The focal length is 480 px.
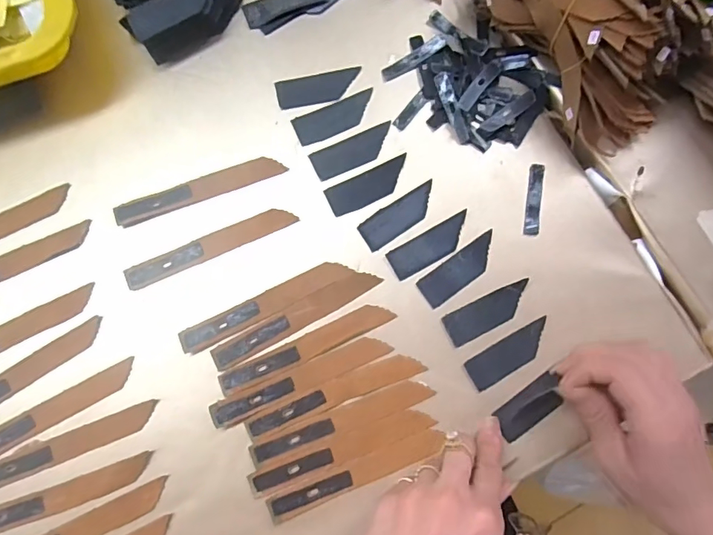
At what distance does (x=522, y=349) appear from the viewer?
33.1 cm

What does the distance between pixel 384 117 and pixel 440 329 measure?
0.535 feet

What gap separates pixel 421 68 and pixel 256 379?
0.26 m

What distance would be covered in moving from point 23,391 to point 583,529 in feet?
3.34

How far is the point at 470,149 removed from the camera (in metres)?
0.36

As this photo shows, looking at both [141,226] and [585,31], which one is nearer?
[585,31]

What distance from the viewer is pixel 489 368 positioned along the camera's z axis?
328mm

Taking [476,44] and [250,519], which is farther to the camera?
[476,44]

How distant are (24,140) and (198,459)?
264mm

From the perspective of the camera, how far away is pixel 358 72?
0.37 m

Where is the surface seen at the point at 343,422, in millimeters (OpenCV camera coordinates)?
(-8, 104, 320)

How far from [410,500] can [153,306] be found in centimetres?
21.1

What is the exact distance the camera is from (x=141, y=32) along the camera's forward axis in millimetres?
339

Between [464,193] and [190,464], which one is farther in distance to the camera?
[464,193]

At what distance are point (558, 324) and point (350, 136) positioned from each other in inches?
7.96

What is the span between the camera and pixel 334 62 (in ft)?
1.20

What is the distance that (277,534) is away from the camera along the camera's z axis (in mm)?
306

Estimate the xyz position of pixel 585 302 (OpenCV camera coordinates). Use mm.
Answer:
(162, 25, 338)

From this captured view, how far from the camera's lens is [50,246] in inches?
13.39

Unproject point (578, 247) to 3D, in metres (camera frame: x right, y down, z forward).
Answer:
(0.159, -0.014, 0.342)

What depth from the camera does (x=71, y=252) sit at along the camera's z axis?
336 mm
